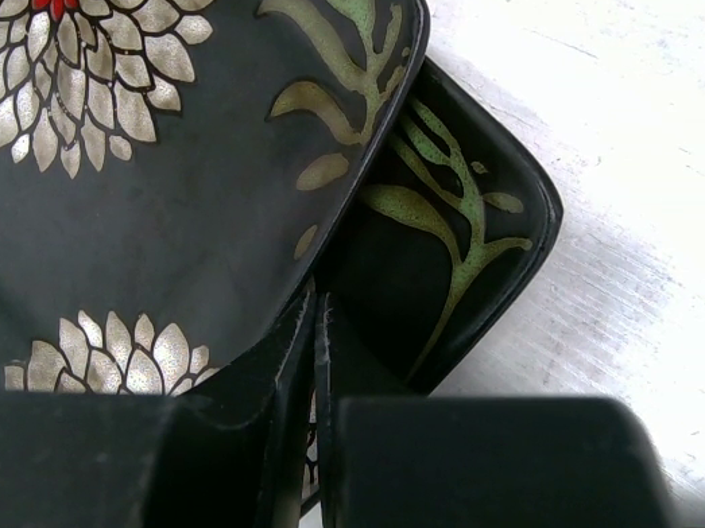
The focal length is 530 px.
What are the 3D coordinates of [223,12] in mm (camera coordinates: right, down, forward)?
(-39, -75, 155)

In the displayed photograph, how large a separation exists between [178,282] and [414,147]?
0.299 ft

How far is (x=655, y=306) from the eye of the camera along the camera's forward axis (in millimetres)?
131

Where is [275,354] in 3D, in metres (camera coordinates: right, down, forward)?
(-0.014, 0.017, 0.098)

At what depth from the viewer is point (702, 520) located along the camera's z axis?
0.415 feet

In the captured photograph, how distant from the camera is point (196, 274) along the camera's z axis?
6.69 inches

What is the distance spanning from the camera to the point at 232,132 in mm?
161

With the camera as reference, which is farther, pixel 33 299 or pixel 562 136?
pixel 33 299

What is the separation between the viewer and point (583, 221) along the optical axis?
139 millimetres

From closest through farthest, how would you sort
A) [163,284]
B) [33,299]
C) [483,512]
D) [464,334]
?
[483,512] → [464,334] → [163,284] → [33,299]

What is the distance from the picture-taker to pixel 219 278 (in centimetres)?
16.5

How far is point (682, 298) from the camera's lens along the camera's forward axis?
0.422 feet

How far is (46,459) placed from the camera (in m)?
0.031

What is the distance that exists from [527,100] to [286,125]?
0.068m

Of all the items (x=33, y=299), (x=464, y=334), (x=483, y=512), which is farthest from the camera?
(x=33, y=299)

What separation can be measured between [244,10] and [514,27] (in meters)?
0.077

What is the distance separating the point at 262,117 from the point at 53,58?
0.094 meters

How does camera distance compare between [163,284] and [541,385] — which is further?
[163,284]

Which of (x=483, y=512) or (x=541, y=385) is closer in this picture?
(x=483, y=512)

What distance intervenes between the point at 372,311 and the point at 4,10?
0.590 feet

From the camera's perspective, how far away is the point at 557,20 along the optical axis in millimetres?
142

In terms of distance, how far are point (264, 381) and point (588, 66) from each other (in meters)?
0.117

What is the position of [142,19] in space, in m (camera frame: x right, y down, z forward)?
(-0.069, -0.080, 0.168)
